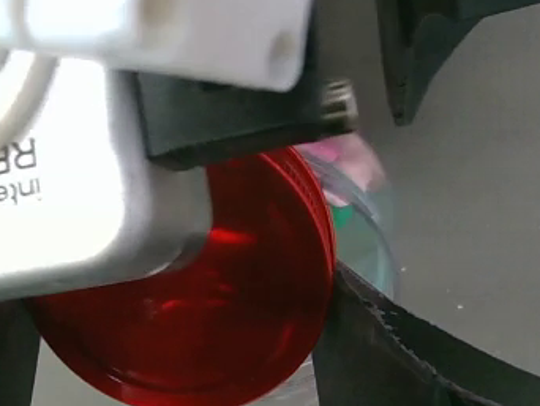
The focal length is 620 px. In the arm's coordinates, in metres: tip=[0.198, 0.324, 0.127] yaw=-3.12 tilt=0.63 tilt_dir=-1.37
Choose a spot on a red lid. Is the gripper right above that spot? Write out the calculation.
Red lid: at (199, 338)
Going straight down, the gripper lands at: (178, 269)
Gap right in the picture ≈ 0.008 m
Gap up in the picture ≈ -0.003 m
Picture right, in the arm's axes = (cos(yaw), sin(yaw)) = (cos(-3.12), sin(-3.12)) = (-1.000, -0.022)
Picture up, in the arm's axes = (-sin(yaw), cos(yaw)) = (0.022, -1.000)
Move = gap right · picture right + gap up · picture up = 0.008 · (-1.000, -0.022) + (-0.003) · (0.022, -1.000) = (-0.008, 0.003) m
Goal = tip + move = (0.198, 0.324) + (-0.008, 0.003) = (0.190, 0.327) m
Length of the move = √((-0.008)² + 0.003²) = 0.009 m
Lined up (within 0.02 m)? 0.009 < 0.02, so yes
